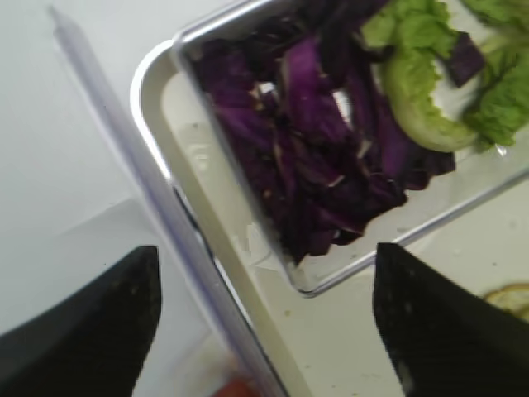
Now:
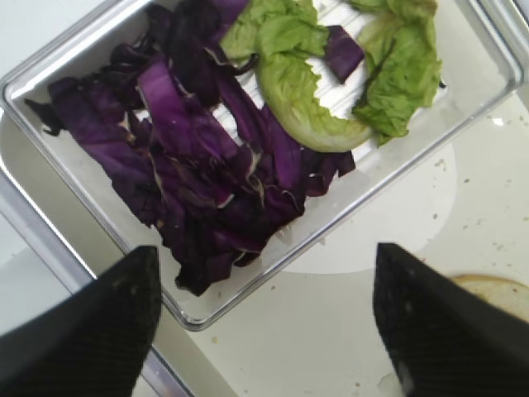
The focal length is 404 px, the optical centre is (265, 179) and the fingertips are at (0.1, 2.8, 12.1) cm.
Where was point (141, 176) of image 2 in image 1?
[263, 144]
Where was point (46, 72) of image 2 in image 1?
[209, 26]
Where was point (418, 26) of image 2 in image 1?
out of view
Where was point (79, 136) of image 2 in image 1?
[218, 96]
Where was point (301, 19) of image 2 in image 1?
[438, 20]
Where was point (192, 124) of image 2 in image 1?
[317, 103]
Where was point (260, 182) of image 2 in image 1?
[366, 168]
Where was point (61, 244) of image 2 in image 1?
[175, 199]
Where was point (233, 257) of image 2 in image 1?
[332, 236]
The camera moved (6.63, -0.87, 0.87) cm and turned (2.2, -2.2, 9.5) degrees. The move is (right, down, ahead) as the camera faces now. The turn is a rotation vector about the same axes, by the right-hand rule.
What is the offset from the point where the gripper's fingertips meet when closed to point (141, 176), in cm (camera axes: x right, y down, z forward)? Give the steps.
In image 1: (263, 144)
Lens distortion: small
Corrected for the turn = (263, 144) rotated by (-2.2, 2.2, -9.5) degrees = (274, 159)
Disparity in x = 274 - 141 = 133 px
Pixels from centre = 274 - 265 = 9 px
Depth = (focal length * move right - pixels from centre * move ahead) / disparity = (404 * 6.63 - 9 * 0.87) / 133 = (2678.52 - 7.83) / 133 = 2670.69 / 133 = 20.1 cm
Right of the camera = (x - centre x) * depth / focal length = (141 - 265) * 20.1 / 404 = -6.2 cm
Down from the camera = (y - centre y) * depth / focal length = (176 - 179) * 20.1 / 404 = -0.1 cm
Offset = (right, down, depth) - fingertips = (-6.2, -0.1, 20.1) - (0.1, 2.8, 12.1) = (-6.3, -2.9, 8.0) cm
Is that point where the fingertips would close? no
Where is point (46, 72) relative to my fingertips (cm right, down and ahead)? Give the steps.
In image 1: (209, 26)
Lens distortion: small
Corrected for the turn = (209, 26) rotated by (-2.2, 2.2, -9.5) degrees = (203, 54)
Disparity in x = 203 - 46 = 157 px
Pixels from centre = 203 - 265 = -62 px
Depth = (focal length * move right - pixels from centre * move ahead) / disparity = (404 * 6.63 - (-62) * 0.87) / 157 = (2678.52 - (-53.94)) / 157 = 2732.46 / 157 = 17.4 cm
Right of the camera = (x - centre x) * depth / focal length = (46 - 265) * 17.4 / 404 = -9.4 cm
Down from the camera = (y - centre y) * depth / focal length = (72 - 179) * 17.4 / 404 = -4.6 cm
Offset = (right, down, depth) - fingertips = (-9.4, -4.6, 17.4) - (0.1, 2.8, 12.1) = (-9.5, -7.4, 5.3) cm
Is that point where the fingertips would close? no
